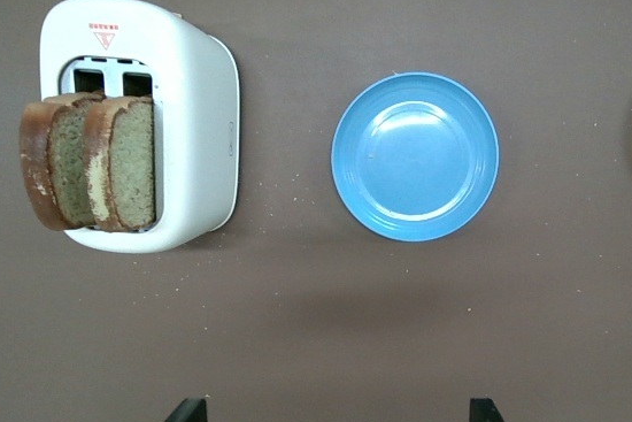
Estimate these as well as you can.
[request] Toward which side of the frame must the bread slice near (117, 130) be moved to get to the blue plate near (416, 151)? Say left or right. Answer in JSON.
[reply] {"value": "right"}
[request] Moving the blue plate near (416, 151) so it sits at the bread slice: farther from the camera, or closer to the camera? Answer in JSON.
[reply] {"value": "closer"}
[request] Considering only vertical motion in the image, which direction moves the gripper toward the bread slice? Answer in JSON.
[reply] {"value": "up"}
